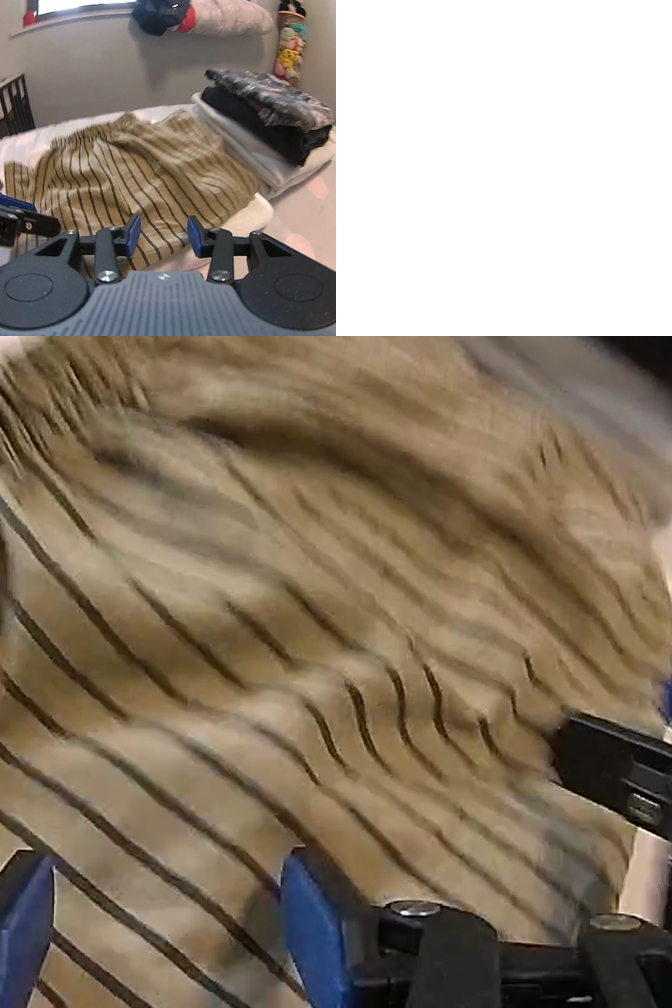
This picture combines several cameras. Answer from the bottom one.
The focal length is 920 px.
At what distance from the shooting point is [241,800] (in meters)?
0.179

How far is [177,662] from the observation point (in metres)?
0.196

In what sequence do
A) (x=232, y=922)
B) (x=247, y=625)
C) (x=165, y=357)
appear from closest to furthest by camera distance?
1. (x=232, y=922)
2. (x=247, y=625)
3. (x=165, y=357)

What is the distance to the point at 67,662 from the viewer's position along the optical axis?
19.0 cm

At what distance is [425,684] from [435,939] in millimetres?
121

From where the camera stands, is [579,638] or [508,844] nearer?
[508,844]

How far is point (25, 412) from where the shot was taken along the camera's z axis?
215 millimetres

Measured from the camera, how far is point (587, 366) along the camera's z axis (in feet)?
1.233

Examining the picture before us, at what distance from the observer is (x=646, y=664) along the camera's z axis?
0.269 metres

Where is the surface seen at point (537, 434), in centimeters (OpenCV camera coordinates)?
(6.9, -7.8, 29.7)

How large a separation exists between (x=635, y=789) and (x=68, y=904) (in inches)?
4.84

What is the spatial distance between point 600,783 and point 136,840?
10.6cm

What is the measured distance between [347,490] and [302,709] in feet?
0.265

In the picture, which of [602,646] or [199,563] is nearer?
[199,563]

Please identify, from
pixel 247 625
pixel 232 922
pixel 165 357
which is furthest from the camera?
pixel 165 357

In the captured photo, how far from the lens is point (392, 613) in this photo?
0.228m

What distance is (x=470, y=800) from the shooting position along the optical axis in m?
0.212

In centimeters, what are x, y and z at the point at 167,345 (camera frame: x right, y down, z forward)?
(-4.7, -9.4, 25.0)

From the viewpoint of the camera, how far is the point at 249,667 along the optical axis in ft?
0.655

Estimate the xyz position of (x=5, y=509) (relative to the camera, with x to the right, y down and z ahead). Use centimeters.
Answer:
(-7.4, -3.7, 19.6)

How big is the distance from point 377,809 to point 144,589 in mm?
69

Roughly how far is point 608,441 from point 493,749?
217 mm

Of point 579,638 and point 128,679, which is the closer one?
point 128,679
